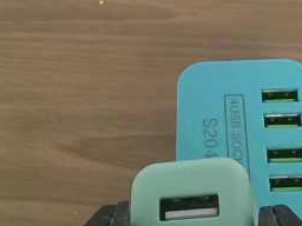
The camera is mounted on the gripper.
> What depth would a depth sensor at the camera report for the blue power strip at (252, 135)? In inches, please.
5.6 inches
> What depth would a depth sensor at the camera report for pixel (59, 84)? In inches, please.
8.3 inches
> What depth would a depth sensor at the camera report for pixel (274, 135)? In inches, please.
5.6 inches
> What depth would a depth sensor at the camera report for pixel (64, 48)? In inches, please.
8.6 inches
